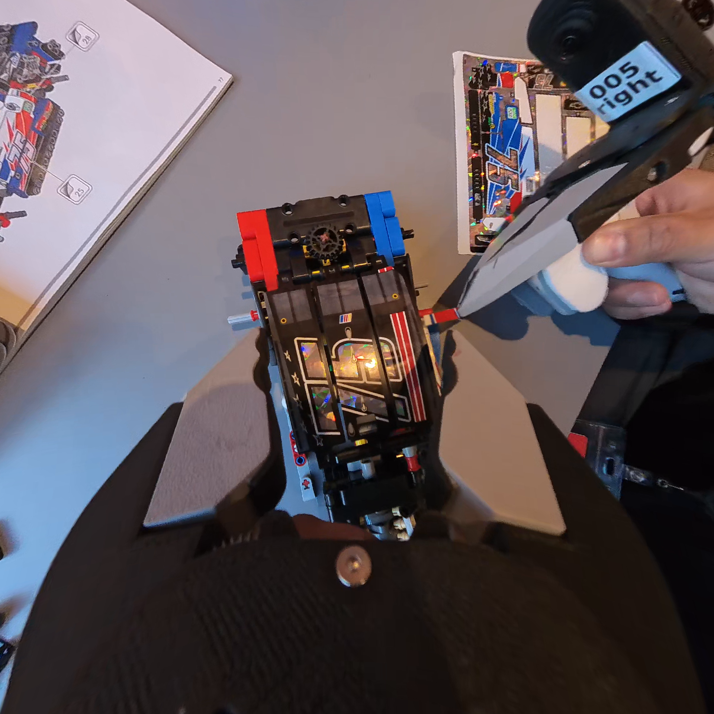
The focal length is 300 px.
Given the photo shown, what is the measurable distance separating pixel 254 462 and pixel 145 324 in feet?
0.60

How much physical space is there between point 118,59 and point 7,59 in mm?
67

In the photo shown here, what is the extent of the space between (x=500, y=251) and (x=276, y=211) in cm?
12.8

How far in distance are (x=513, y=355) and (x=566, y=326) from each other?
50mm

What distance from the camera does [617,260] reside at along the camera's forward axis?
0.16 m

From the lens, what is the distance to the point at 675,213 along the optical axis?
6.02 inches

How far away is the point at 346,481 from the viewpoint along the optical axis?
155 millimetres

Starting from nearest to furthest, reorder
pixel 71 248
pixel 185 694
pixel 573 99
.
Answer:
pixel 185 694 → pixel 71 248 → pixel 573 99

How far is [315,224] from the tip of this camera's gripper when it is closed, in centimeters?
6.6

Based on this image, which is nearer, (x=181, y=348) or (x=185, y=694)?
(x=185, y=694)

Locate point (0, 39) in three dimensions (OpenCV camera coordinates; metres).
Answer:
(-0.234, -0.208, 0.197)

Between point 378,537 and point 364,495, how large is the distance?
1.19 inches

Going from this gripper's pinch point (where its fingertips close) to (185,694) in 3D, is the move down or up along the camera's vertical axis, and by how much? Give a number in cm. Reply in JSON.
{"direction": "down", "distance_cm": 5.8}

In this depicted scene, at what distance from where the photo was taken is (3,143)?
19.3 cm

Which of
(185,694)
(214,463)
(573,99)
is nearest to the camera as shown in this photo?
(185,694)

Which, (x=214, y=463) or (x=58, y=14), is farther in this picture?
(x=58, y=14)

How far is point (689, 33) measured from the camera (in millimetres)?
148

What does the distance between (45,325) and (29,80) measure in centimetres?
16.3

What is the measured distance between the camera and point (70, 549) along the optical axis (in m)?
0.06

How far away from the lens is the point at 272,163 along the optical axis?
216 millimetres

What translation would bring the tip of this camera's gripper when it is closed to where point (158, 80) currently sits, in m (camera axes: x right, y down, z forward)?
(-0.138, -0.177, 0.055)

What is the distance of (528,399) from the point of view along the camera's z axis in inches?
9.02

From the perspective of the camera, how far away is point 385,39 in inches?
9.04

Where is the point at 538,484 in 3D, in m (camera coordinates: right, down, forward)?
(0.040, 0.028, 0.067)

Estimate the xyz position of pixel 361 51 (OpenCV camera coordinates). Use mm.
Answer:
(3, -232, 227)

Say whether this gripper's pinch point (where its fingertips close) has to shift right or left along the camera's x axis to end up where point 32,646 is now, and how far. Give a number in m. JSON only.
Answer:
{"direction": "left", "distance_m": 0.048}

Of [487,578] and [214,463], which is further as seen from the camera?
[214,463]
